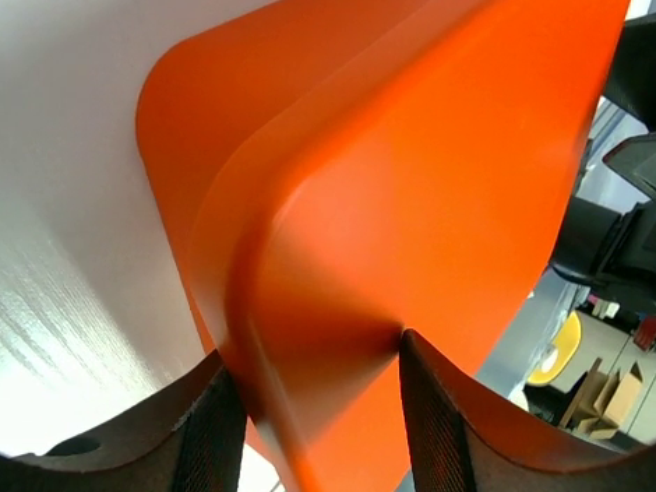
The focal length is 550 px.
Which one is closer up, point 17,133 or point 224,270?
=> point 224,270
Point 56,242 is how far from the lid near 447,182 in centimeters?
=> 9.6
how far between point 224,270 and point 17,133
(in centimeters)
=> 6.4
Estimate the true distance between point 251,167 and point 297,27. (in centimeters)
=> 6.7
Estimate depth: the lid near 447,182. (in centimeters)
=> 13.0
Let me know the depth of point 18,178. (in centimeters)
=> 12.2
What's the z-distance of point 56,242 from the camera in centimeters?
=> 13.6
